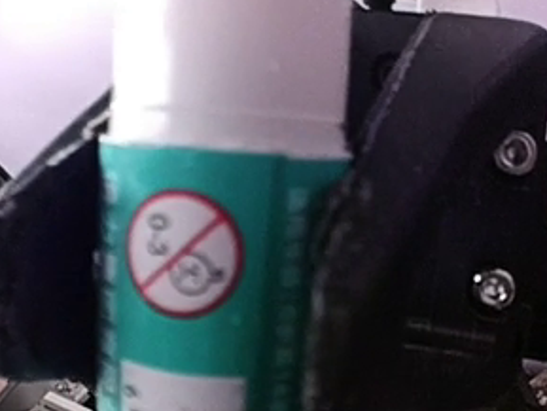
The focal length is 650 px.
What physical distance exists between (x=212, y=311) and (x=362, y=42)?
0.074 m

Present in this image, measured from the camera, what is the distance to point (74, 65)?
676mm

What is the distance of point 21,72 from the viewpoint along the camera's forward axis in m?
0.684

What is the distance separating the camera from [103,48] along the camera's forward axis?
0.668m

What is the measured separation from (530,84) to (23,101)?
0.689 m

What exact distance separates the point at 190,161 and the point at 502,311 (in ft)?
0.230

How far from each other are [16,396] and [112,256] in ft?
3.359

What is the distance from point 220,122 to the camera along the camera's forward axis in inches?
1.97

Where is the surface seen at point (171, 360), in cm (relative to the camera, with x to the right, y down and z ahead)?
(-0.8, 1.3, 5.2)

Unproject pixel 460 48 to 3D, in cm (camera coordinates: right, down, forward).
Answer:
(2.5, -2.2, 8.4)

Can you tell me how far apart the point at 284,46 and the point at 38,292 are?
0.029m

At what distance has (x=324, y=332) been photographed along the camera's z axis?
5.2 centimetres

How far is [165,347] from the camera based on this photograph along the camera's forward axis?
0.169ft

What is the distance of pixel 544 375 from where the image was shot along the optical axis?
2.071ft

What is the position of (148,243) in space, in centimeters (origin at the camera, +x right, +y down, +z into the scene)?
(-1.0, 0.3, 5.1)

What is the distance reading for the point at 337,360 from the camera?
5.2 cm

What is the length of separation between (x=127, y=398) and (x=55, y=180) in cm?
2.0

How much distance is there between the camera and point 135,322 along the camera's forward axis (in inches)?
2.06
